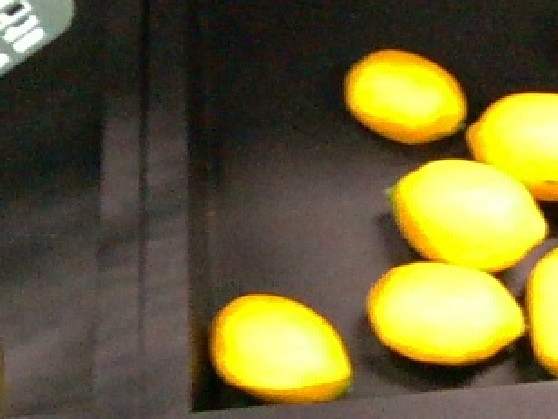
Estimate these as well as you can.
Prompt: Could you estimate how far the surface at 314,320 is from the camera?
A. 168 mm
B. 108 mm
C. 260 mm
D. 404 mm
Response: D

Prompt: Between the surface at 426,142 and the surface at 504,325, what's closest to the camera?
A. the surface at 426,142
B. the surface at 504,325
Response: B

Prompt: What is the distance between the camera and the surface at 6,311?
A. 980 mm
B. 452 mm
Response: B

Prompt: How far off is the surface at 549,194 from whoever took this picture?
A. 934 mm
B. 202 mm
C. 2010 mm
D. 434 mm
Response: D

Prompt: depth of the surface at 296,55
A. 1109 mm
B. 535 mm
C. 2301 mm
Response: B

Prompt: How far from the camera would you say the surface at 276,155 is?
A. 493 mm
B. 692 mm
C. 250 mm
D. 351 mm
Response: A

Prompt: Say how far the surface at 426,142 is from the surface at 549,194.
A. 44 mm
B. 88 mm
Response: B

